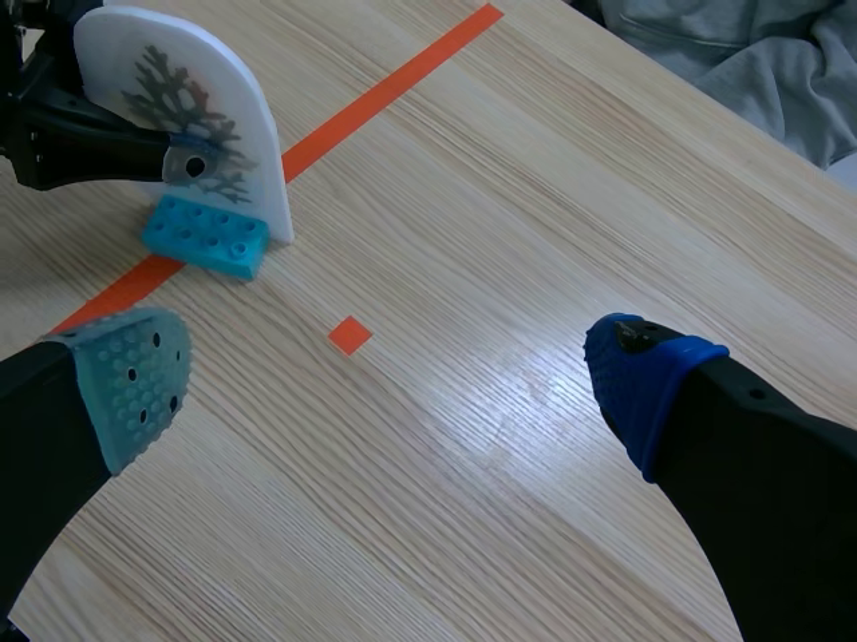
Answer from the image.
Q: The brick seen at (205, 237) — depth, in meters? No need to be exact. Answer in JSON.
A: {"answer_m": 0.31}
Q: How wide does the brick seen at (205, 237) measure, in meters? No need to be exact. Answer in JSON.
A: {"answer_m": 0.04}
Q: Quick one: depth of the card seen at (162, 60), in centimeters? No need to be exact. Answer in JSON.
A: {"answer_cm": 23}
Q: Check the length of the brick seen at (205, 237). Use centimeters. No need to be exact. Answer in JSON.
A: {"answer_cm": 7}
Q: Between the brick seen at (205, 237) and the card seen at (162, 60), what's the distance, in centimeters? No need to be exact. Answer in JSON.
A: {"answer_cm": 10}
